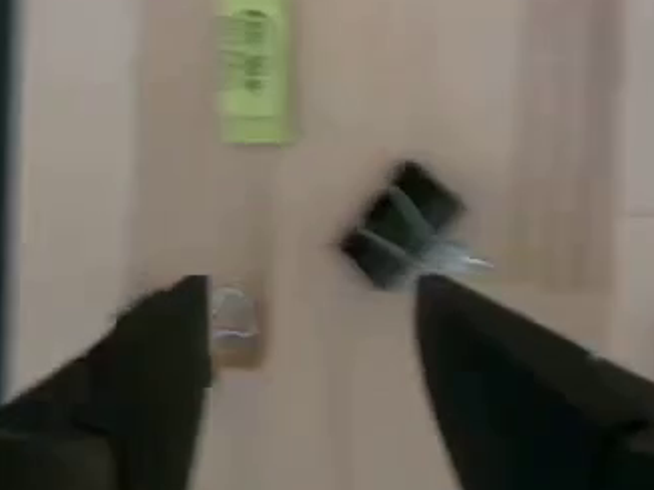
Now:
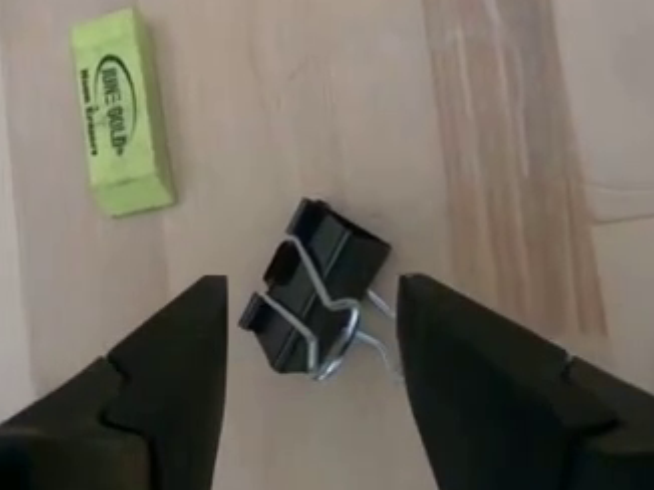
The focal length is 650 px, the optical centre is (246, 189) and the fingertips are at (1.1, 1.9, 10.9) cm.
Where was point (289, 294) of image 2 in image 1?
[384, 229]
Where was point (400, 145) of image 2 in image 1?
[487, 133]
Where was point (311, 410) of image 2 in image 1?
[389, 321]
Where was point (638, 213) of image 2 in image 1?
out of view
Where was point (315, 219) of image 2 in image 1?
[412, 178]
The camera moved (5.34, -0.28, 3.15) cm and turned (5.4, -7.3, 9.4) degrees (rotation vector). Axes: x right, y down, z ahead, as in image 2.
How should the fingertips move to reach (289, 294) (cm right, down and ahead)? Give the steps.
In image 1: (384, 229)
Lens distortion: small
Without the rotation = (384, 229) rotated by (-5.4, 7.3, -9.4) degrees = (485, 262)
Shift in x = 485 - 289 = 196 px
Pixels from centre = 485 - 246 = 239 px
Depth = (focal length * move right - pixels from centre * move ahead) / shift = (650 * 5.34 - 239 * 3.15) / 196 = (3471 - 752.85) / 196 = 2718.15 / 196 = 13.9 cm
Right of the camera = (x - centre x) * depth / focal length = (289 - 246) * 13.9 / 650 = 0.9 cm
Down from the camera = (y - centre y) * depth / focal length = (294 - 189) * 13.9 / 650 = 2.2 cm
From the fingertips = (right, down, depth) - fingertips = (0.9, 2.2, 13.9) - (1.1, 1.9, 10.9) = (-0.2, 0.3, 3.0) cm
Between the fingers? no
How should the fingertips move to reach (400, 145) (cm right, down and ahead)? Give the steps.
In image 1: (487, 133)
Lens distortion: small
Without the rotation = (487, 133) rotated by (-5.4, 7.3, -9.4) degrees = (576, 145)
Shift in x = 576 - 400 = 176 px
Pixels from centre = 576 - 246 = 330 px
Depth = (focal length * move right - pixels from centre * move ahead) / shift = (650 * 5.34 - 330 * 3.15) / 176 = (3471 - 1039.5) / 176 = 2431.5 / 176 = 13.8 cm
Right of the camera = (x - centre x) * depth / focal length = (400 - 246) * 13.8 / 650 = 3.3 cm
Down from the camera = (y - centre y) * depth / focal length = (145 - 189) * 13.8 / 650 = -0.9 cm
From the fingertips = (right, down, depth) - fingertips = (3.3, -0.9, 13.8) - (1.1, 1.9, 10.9) = (2.2, -2.8, 2.9) cm
Between the fingers? no
